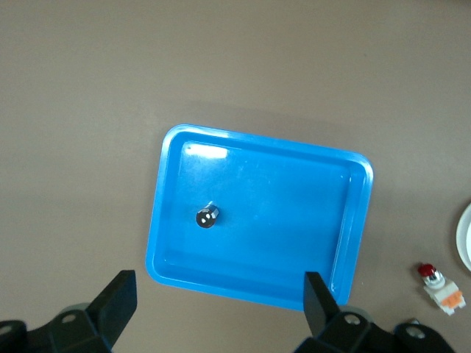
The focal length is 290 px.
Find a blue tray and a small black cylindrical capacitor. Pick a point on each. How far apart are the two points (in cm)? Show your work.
Blue tray: pixel (290, 200), depth ≈ 47.6 cm
Small black cylindrical capacitor: pixel (207, 216), depth ≈ 43.5 cm
Difference in the image plane ≈ 13.6 cm
Depth difference = 47.6 − 43.5 = 4.1 cm
Straight-line distance = √(difference in the image plane² + depth difference²) = √(13.6² + 4.1²) = 14.2 cm
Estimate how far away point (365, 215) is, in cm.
44.2
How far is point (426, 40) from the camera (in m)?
0.453
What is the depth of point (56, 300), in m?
0.504
